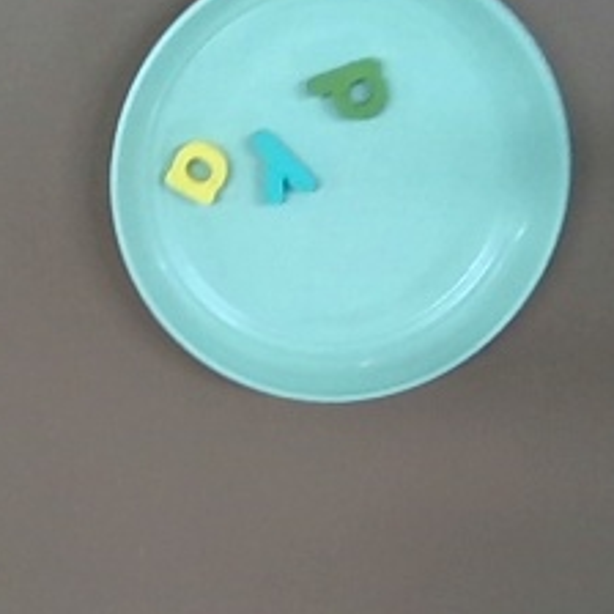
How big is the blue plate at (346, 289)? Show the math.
Real span ≈ 19.9 cm
Opposite edges: (176, 338), (506, 9)
Span in the image = √((506 - 176)² + (338 - 9)²) = 466 px
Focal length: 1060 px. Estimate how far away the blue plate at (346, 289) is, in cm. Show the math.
Depth = focal length · real span / span in the image = 1060 · 19.9 / 466 = 45.3 cm
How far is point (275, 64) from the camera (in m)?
0.459
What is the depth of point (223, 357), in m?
0.496
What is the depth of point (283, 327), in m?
0.506
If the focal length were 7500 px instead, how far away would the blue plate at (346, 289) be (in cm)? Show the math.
Depth = focal length · real span / span in the image = 7500 · 19.9 / 466 = 320.3 cm
